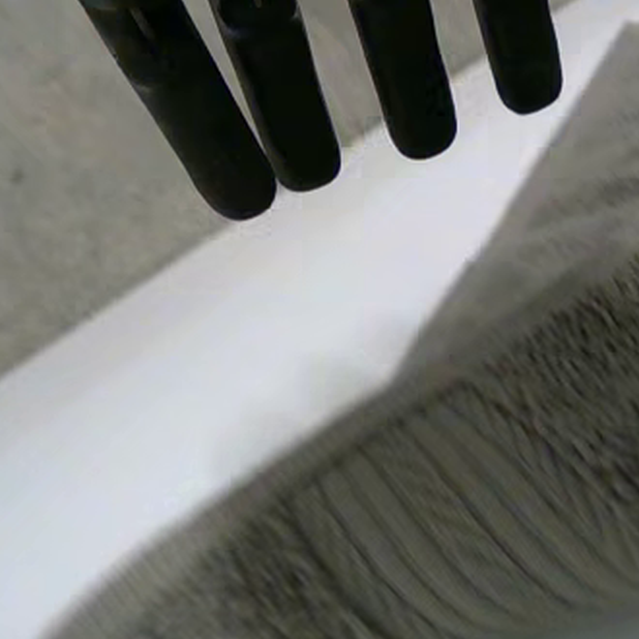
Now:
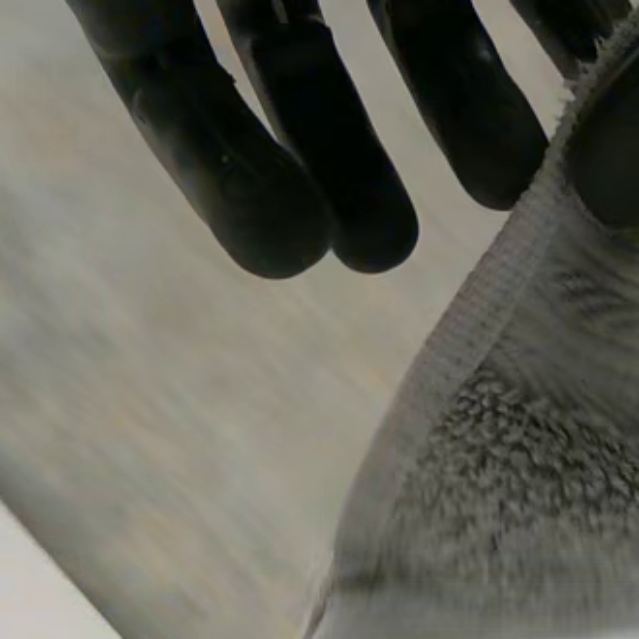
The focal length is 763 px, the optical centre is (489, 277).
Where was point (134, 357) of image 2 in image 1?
out of view
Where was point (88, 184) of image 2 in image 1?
out of view
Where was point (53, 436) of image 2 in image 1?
out of view
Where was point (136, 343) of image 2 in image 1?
out of view
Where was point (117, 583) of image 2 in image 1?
out of view
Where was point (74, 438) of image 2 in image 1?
out of view
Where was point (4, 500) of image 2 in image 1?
out of view
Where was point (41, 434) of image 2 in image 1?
out of view
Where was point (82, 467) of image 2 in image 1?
out of view
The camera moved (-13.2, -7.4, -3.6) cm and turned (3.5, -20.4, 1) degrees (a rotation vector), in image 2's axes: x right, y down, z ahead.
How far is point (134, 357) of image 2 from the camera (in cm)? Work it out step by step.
In image 1: out of view, so can't triangulate
Depth ≈ 53.8 cm
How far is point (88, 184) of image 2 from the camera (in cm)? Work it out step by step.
In image 1: out of view, so can't triangulate
Depth ≈ 52.5 cm
